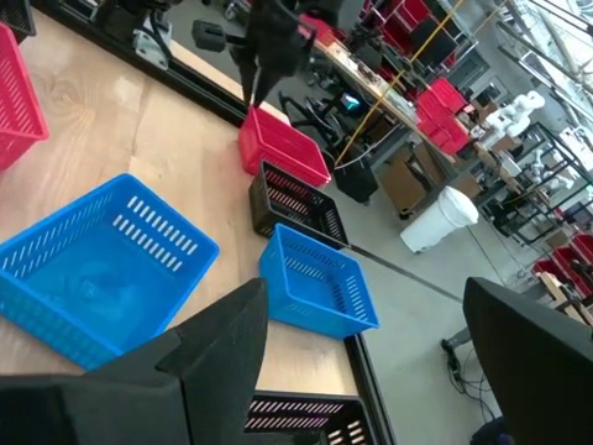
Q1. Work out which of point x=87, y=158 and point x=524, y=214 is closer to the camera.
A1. point x=87, y=158

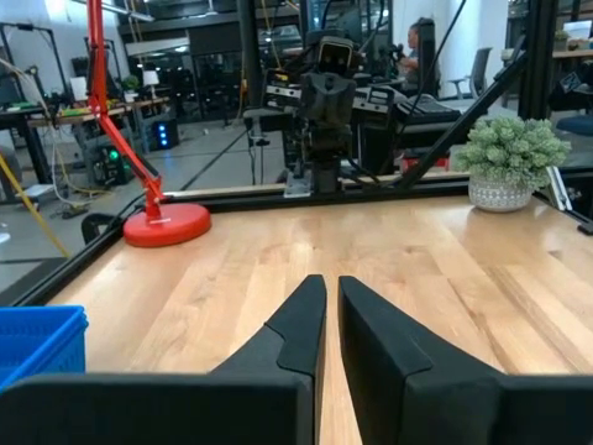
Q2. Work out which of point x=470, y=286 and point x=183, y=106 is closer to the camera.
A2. point x=470, y=286

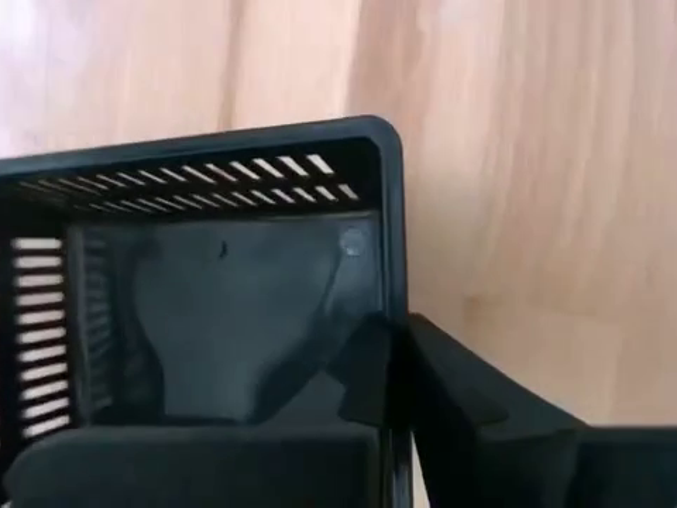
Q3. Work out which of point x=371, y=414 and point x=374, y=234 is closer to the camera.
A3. point x=371, y=414

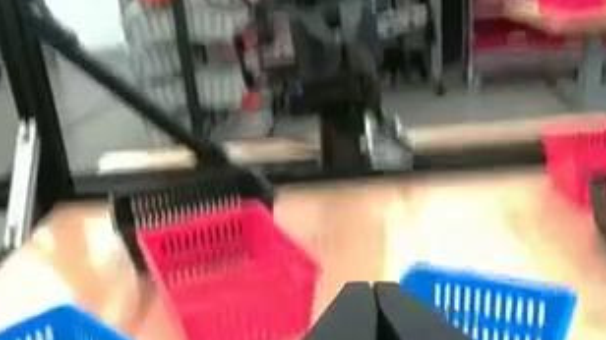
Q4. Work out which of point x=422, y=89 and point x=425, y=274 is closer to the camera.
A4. point x=425, y=274

